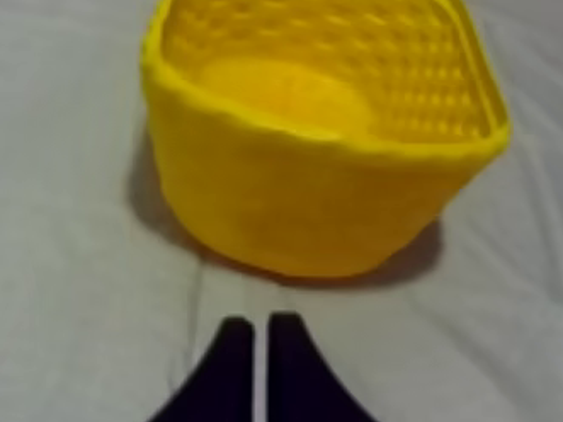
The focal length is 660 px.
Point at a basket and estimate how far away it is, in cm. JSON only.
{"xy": [310, 177], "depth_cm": 28.2}
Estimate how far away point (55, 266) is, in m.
0.316
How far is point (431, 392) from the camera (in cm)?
31.6
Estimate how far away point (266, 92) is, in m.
0.453
